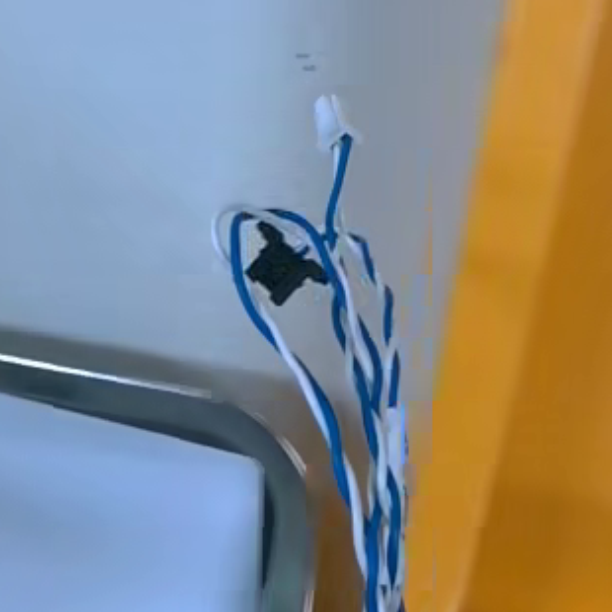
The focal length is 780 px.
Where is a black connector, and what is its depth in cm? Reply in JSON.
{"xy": [277, 267], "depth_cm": 22.6}
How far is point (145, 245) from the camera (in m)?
0.23
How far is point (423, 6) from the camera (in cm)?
19.7
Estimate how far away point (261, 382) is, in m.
0.24
